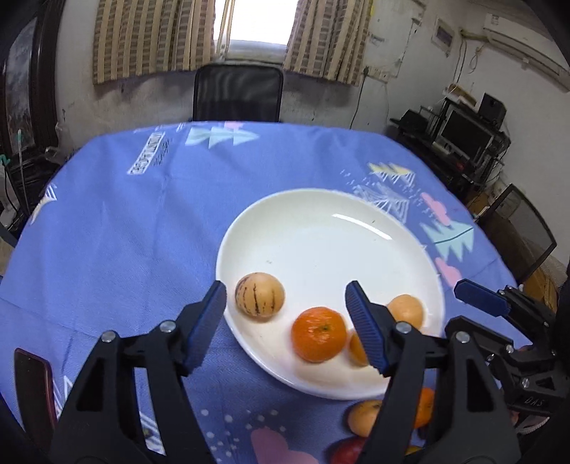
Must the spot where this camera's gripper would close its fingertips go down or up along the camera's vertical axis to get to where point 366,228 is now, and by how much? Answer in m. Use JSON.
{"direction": "up", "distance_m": 0.031}

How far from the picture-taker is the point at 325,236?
27.7 cm

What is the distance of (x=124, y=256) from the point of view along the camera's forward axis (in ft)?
0.654

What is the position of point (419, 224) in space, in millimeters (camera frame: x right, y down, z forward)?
(243, -3, 343)

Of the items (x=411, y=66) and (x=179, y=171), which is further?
(x=411, y=66)

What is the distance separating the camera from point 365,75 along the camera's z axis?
111.9cm

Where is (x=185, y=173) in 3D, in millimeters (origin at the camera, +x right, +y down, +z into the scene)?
(-162, -86, 322)

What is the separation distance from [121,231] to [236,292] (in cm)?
17.8

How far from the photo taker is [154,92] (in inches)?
34.75

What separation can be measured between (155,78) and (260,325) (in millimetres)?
1296

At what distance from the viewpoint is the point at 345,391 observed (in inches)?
4.91

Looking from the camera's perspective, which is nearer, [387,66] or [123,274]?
[123,274]

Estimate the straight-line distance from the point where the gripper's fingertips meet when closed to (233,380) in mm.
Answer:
103

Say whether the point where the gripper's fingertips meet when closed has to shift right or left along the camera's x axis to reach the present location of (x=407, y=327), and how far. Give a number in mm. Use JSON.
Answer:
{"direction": "right", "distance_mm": 48}

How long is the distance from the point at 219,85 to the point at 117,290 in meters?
0.996

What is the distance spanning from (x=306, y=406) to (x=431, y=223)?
14.82 inches

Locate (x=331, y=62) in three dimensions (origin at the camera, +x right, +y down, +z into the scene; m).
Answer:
(0.242, -0.856, 0.892)

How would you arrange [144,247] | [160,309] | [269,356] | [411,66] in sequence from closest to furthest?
[269,356]
[160,309]
[144,247]
[411,66]

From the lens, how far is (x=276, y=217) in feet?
0.870

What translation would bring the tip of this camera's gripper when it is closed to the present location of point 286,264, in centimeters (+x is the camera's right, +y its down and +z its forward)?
(0.2, 0.6, 10.7)

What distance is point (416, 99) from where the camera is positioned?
4.124 feet

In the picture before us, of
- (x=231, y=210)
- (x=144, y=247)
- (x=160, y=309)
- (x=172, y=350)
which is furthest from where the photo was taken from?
(x=231, y=210)

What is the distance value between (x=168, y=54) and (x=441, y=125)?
192.7 cm

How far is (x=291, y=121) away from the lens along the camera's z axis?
1.287 metres

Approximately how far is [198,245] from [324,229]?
6.23 inches

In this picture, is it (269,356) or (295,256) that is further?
(295,256)

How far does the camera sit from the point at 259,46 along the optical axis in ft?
2.923
